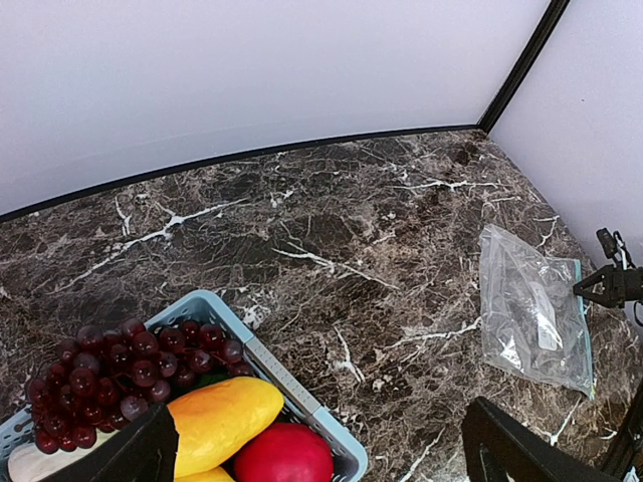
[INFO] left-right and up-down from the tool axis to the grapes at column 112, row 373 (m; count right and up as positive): -0.145, -0.079
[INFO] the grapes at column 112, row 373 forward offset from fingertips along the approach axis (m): 0.085
